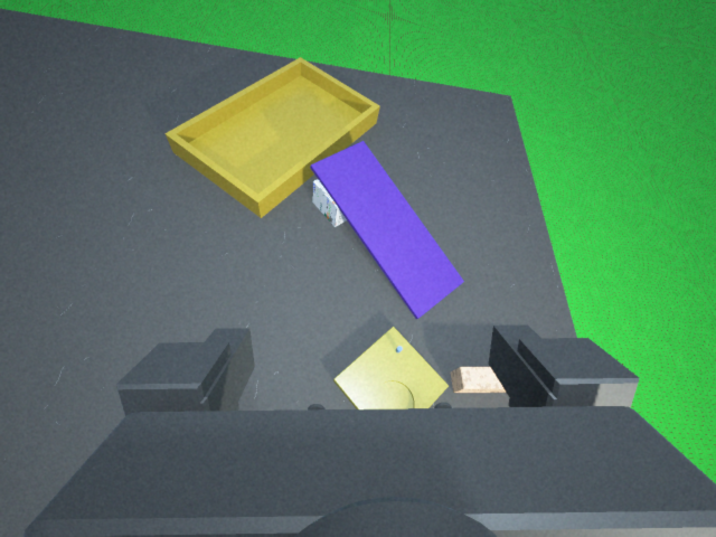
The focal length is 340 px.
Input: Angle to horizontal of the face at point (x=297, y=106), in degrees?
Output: approximately 0 deg
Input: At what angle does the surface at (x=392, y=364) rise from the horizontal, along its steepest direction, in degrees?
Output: approximately 0 deg
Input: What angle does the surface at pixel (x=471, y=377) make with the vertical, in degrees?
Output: approximately 90 deg
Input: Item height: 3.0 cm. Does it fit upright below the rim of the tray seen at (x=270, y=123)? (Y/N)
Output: N
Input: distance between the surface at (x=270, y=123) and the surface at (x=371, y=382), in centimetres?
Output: approximately 34.4 cm
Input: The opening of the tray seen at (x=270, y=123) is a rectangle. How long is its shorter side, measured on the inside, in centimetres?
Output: approximately 12.6 cm
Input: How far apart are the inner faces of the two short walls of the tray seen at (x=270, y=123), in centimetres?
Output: approximately 21.1 cm
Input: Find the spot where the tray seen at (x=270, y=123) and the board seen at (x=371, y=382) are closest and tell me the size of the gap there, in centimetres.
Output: approximately 18.6 cm
